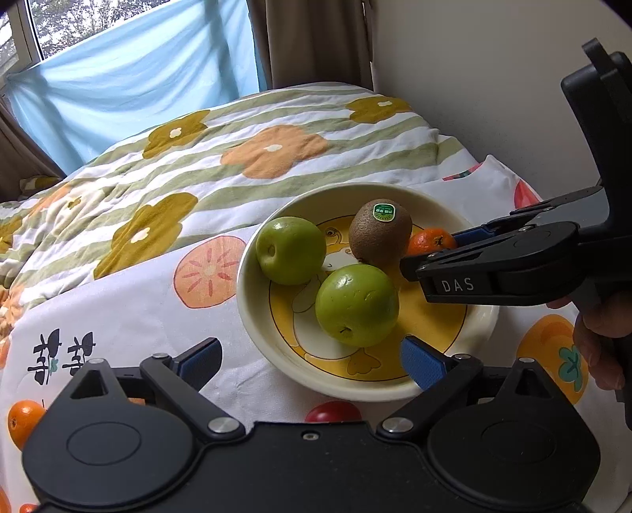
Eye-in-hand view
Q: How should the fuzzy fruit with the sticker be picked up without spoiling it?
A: Grip it gently around its sides, since a ripe kiwi can bruise if squeezed hard.
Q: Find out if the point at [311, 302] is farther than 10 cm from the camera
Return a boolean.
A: true
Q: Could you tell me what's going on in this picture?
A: A bowl of fruit holding two green apples, a kiwi and a small orange citrus fruit sits on a white cloth printed with colourful pictures. A hand is holding a black gripper marked DAS that reaches toward the orange fruit, while another black gripper is open in the foreground. Behind them are bedding with a floral and striped pattern, a window and brown curtains.
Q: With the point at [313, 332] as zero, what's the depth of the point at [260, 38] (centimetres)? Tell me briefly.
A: By about 78.1 cm.
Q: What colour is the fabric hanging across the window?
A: Light blue
